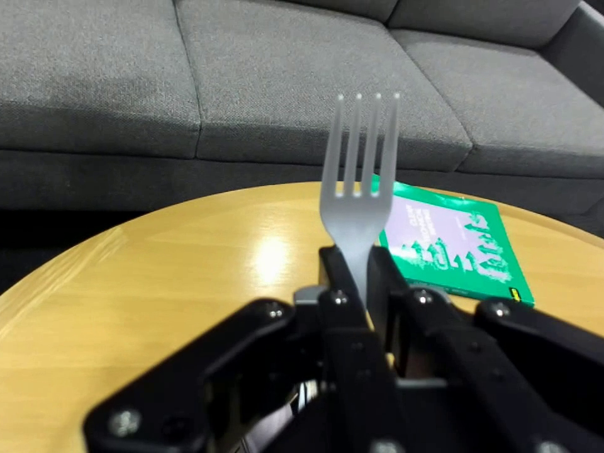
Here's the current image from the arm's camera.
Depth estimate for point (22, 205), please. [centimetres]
Roughly 97.3 cm from the viewpoint.
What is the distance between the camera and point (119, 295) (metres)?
Estimated at 0.479 m.
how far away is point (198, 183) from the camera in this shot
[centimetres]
The camera is 108.5 cm from point (198, 183).
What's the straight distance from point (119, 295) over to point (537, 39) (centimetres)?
I get 191.3 cm.
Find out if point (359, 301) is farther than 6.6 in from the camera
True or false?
False.
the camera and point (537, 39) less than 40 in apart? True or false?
False.
